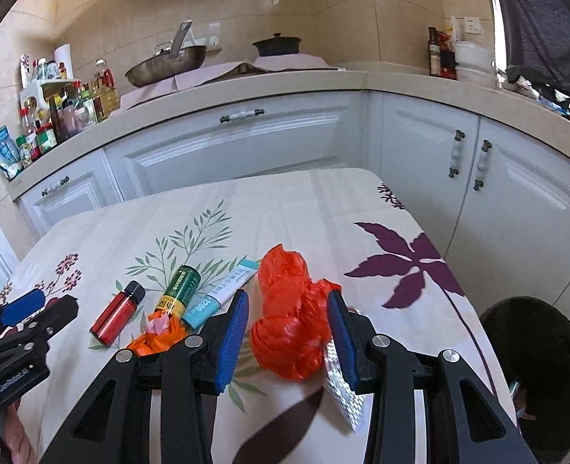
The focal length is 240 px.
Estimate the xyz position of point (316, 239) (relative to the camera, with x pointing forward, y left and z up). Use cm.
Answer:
(24.7, -3.3, -0.7)

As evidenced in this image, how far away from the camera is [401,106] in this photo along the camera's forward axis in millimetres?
547

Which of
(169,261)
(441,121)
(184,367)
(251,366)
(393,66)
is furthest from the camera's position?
(393,66)

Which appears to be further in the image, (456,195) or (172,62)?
(172,62)

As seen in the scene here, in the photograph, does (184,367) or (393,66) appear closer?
(184,367)

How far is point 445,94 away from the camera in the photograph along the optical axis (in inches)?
14.96

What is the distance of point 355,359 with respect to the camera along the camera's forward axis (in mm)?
71

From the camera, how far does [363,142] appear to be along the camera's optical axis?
744mm

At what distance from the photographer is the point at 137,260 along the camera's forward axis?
251 mm

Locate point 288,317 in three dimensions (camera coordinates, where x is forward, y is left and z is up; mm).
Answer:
(131, -2, -48)

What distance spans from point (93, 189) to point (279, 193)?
0.563m

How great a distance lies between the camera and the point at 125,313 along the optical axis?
17.3cm

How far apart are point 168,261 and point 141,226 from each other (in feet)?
0.398

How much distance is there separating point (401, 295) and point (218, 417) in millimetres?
163

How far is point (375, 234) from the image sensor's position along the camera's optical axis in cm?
24.1

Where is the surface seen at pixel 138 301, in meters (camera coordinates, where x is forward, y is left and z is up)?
(0.190, 0.139, -0.064)

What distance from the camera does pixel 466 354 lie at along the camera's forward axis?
120 millimetres

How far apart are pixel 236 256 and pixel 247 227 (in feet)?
0.163

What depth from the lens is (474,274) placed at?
46.4 centimetres

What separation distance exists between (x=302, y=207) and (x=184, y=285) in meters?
0.173

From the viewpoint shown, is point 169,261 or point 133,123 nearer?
point 169,261

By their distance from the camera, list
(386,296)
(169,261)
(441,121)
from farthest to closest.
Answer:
(441,121), (169,261), (386,296)

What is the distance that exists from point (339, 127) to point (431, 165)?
30.6 cm
